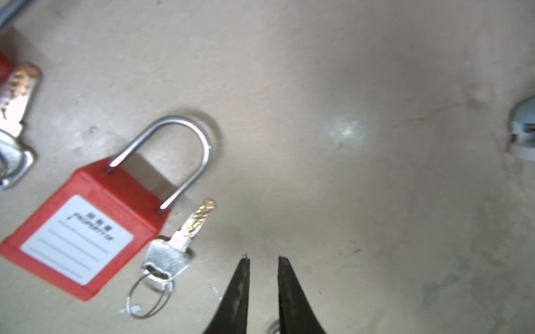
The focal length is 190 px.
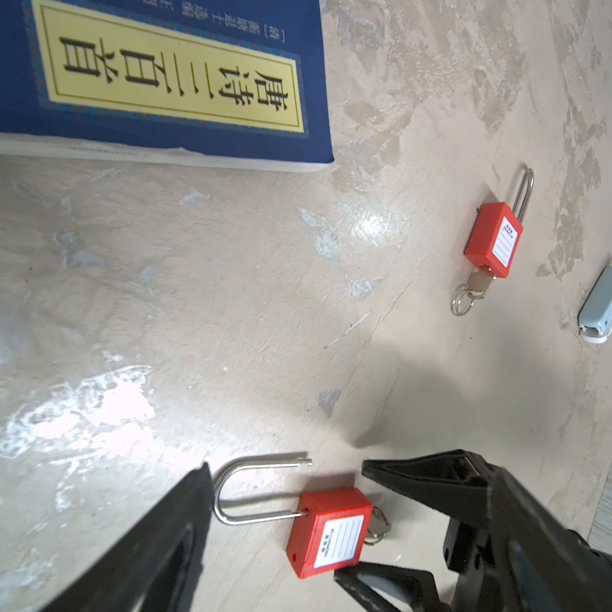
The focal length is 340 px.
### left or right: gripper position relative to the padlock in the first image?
right

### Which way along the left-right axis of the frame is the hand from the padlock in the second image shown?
left

